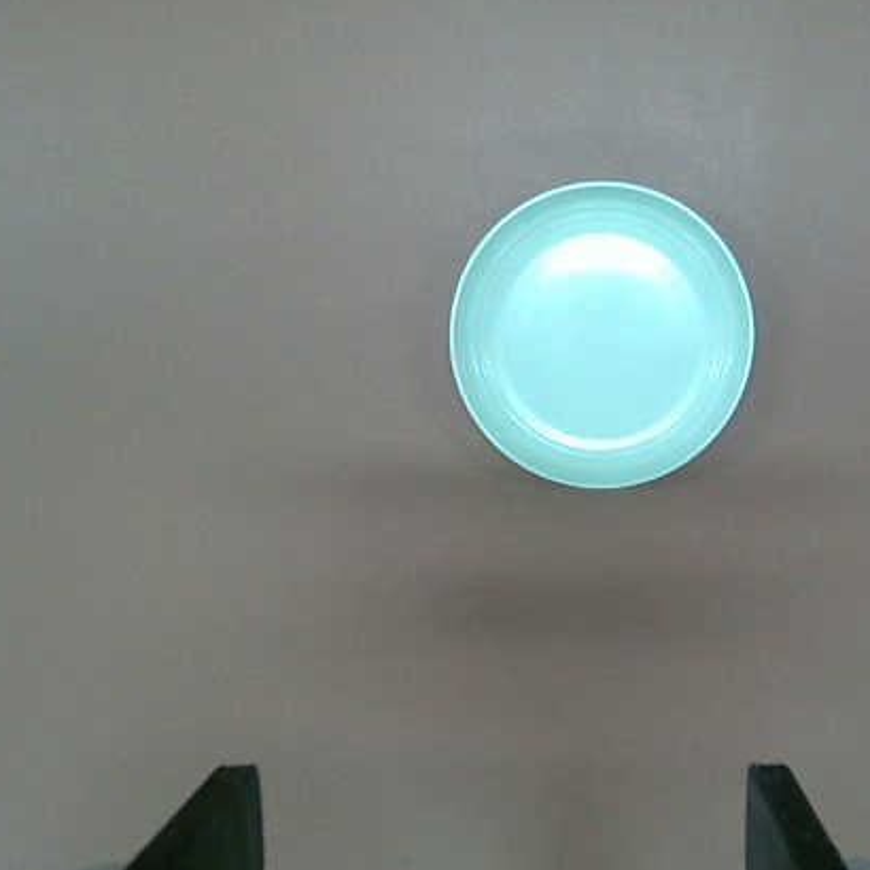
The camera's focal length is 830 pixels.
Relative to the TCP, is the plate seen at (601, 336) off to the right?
Yep
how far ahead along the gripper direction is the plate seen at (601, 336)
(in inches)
15.8 in
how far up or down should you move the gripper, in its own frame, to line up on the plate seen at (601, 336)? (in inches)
Up by 4.7 in
